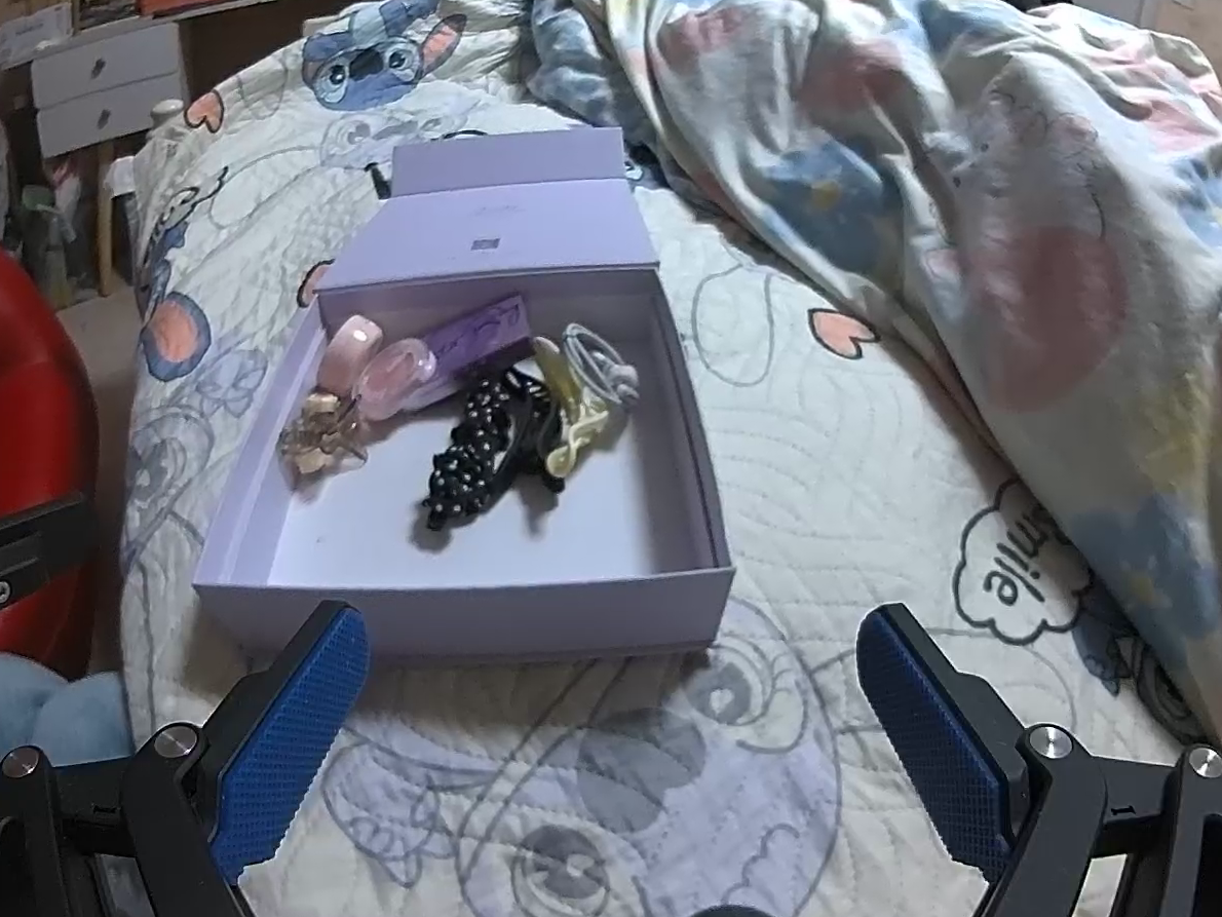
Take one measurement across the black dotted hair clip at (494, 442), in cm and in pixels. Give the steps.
Actual span ≈ 7.1 cm
Endpoints: (432, 463), (561, 421)
Apparent span = √((561 − 432)² + (463 − 421)²) = 136 px
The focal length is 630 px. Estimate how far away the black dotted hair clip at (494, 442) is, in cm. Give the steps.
Distance = focal length × actual span ÷ apparent span = 630 × 7.1 ÷ 136 = 32.9 cm
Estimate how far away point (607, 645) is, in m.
0.254
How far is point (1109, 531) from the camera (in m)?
0.275
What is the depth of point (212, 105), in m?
0.569
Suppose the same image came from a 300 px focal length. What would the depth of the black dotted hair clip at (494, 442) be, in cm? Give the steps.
Distance = focal length × actual span ÷ apparent span = 300 × 7.1 ÷ 136 = 15.7 cm
